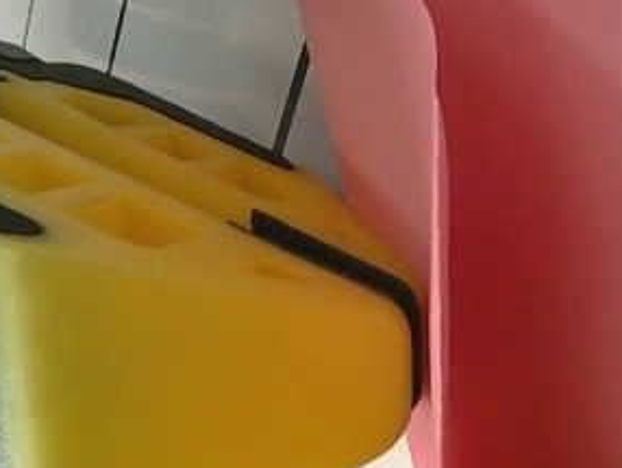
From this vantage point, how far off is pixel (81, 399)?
About 2.9 in.
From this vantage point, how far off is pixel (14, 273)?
About 2.8 in.
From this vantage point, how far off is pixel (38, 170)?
About 3.6 in.
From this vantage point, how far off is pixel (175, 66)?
About 7.8 in.
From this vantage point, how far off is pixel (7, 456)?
About 2.9 in.
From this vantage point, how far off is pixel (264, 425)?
About 3.2 in.
